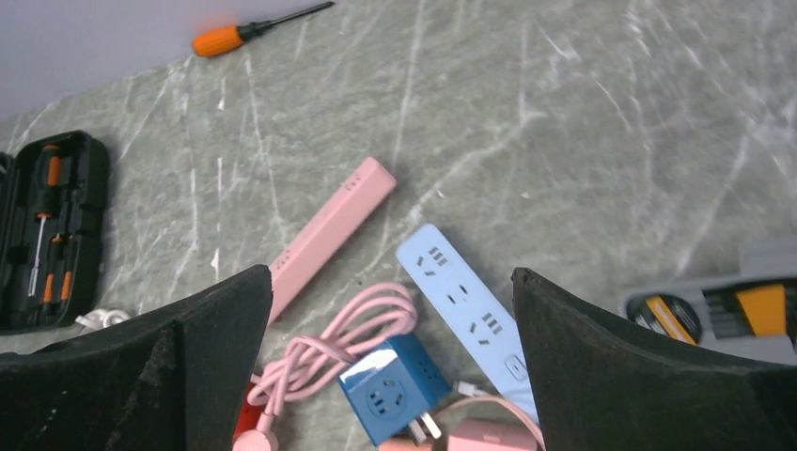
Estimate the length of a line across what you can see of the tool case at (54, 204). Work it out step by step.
Physical size ≈ 25.0 cm
Edge pixels: (54, 135), (54, 326)
Apparent size = 326 − 135 = 191 px
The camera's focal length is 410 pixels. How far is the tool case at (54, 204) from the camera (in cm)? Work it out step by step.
Depth = focal length × physical size ÷ apparent size = 410 × 25.0 ÷ 191 = 53.7 cm
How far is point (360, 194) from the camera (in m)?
0.368
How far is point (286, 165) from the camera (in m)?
0.449
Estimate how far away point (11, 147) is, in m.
0.617
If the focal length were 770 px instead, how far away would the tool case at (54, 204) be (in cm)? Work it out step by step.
Depth = focal length × physical size ÷ apparent size = 770 × 25.0 ÷ 191 = 100.8 cm
